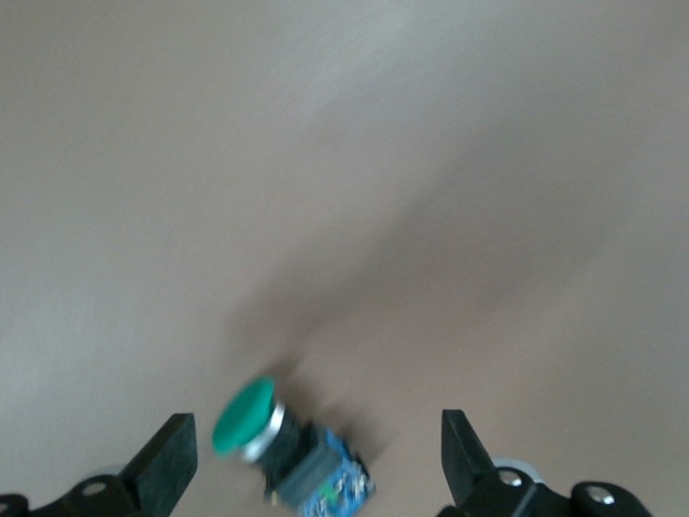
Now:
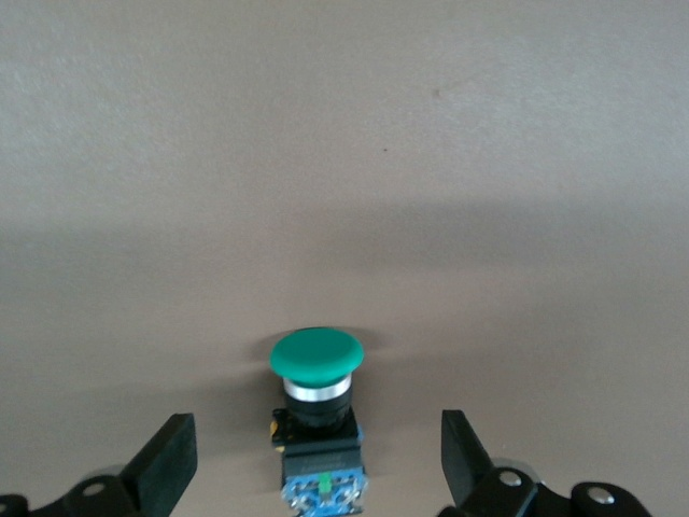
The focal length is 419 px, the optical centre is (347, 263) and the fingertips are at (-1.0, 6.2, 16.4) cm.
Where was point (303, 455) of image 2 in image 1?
[292, 488]
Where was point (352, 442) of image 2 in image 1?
[320, 449]
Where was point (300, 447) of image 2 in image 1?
[286, 484]
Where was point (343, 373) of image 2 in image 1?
[269, 403]
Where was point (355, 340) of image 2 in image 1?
[264, 380]
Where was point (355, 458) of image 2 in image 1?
[334, 458]
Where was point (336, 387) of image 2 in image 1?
[273, 422]
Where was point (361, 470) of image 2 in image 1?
[347, 461]
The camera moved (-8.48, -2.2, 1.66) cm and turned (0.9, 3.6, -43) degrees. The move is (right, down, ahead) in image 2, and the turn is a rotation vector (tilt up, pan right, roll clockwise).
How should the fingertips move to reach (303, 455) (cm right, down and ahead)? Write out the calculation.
In image 1: (292, 488)
Lens distortion: small
Without the rotation = (292, 488) rotated by (-0.9, -3.6, 43) degrees = (121, 390)
Disparity in x = 121 - 303 = -182 px
Pixels from centre = 121 - 347 = -226 px
Depth = (focal length * move right - pixels from centre * move ahead) / disparity = (419 * (-8.48) - (-226) * 1.66) / (-182) = (-3553.12 - (-375.16)) / (-182) = -3177.96 / (-182) = 17.5 cm
Right of the camera = (x - centre x) * depth / focal length = (303 - 347) * 17.5 / 419 = -1.8 cm
Down from the camera = (y - centre y) * depth / focal length = (455 - 263) * 17.5 / 419 = 8.0 cm
From the fingertips = (right, down, depth) - fingertips = (-1.8, 8.0, 17.5) - (-1.0, 6.2, 16.4) = (-0.8, 1.8, 1.1) cm
Would closing now pinch that exact spot? no
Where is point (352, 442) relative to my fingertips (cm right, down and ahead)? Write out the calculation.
In image 1: (320, 449)
Lens distortion: small
Without the rotation = (320, 449) rotated by (-0.9, -3.6, 43) degrees = (171, 380)
Disparity in x = 171 - 352 = -181 px
Pixels from centre = 171 - 347 = -176 px
Depth = (focal length * move right - pixels from centre * move ahead) / disparity = (419 * (-8.48) - (-176) * 1.66) / (-181) = (-3553.12 - (-292.16)) / (-181) = -3260.96 / (-181) = 18.0 cm
Right of the camera = (x - centre x) * depth / focal length = (352 - 347) * 18.0 / 419 = 0.2 cm
Down from the camera = (y - centre y) * depth / focal length = (442 - 263) * 18.0 / 419 = 7.7 cm
From the fingertips = (right, down, depth) - fingertips = (0.2, 7.7, 18.0) - (-1.0, 6.2, 16.4) = (1.2, 1.5, 1.6) cm
Would closing now pinch that exact spot? maybe
